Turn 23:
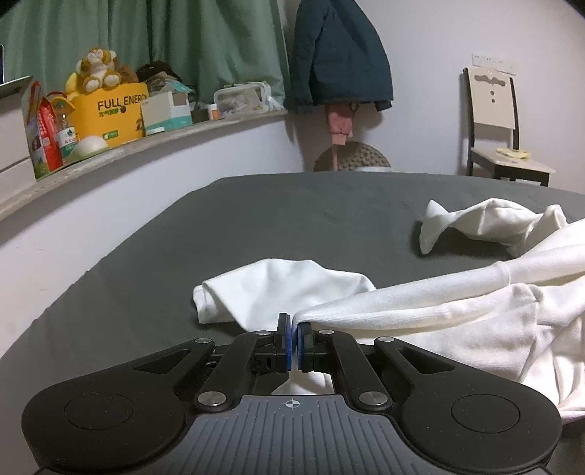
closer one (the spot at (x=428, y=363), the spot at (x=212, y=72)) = The spot at (x=428, y=363).
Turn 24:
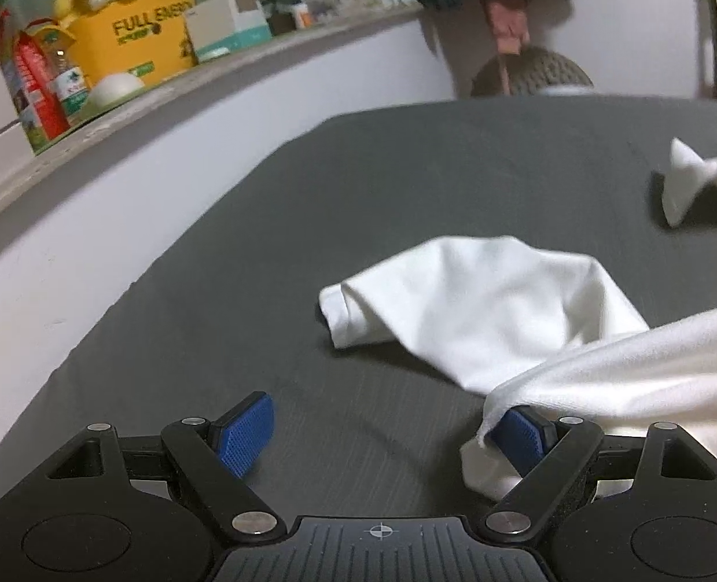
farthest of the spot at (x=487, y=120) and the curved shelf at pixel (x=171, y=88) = The spot at (x=487, y=120).
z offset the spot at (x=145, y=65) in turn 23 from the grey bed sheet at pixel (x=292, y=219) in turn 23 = 610 mm.
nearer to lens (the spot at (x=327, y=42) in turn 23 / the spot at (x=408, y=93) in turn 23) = The spot at (x=327, y=42) in turn 23.
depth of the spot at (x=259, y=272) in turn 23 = 214 mm.
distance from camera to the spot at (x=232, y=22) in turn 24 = 815 mm.
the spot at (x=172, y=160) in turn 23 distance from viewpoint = 571 mm.
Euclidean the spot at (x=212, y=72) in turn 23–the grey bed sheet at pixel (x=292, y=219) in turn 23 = 1147 mm.
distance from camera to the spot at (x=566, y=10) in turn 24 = 1240 mm.
